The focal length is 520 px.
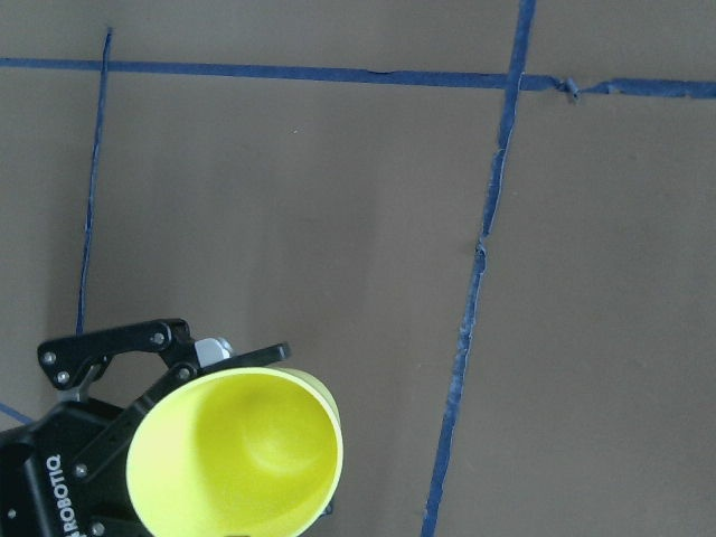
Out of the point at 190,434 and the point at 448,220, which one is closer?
the point at 190,434

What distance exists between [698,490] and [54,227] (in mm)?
608

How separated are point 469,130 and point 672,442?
0.234 metres

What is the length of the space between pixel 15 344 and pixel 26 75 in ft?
0.990

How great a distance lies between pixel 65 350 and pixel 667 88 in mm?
350

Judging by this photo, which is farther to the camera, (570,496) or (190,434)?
(570,496)

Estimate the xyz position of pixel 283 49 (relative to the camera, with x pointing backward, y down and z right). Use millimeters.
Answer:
(-420, -176, -62)

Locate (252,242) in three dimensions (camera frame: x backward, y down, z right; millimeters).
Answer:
(-440, -21, -91)

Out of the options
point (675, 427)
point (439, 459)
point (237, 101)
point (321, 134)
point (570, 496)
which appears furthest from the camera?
point (237, 101)

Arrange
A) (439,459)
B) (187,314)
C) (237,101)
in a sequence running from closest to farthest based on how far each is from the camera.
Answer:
(439,459), (237,101), (187,314)

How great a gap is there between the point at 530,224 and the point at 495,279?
0.043m

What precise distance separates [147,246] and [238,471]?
12.75 inches

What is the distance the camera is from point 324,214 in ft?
1.339

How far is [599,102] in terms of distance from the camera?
320 mm

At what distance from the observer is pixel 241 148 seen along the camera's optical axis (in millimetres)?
442

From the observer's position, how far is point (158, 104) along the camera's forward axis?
481 millimetres

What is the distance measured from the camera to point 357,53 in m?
0.391

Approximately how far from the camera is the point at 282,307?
0.429 metres

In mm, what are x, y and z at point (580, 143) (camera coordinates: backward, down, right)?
(-326, -78, 139)

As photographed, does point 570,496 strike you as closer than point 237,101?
Yes

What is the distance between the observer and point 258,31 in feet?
1.409

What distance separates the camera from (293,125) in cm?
41.8

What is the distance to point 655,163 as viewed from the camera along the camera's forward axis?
308 millimetres
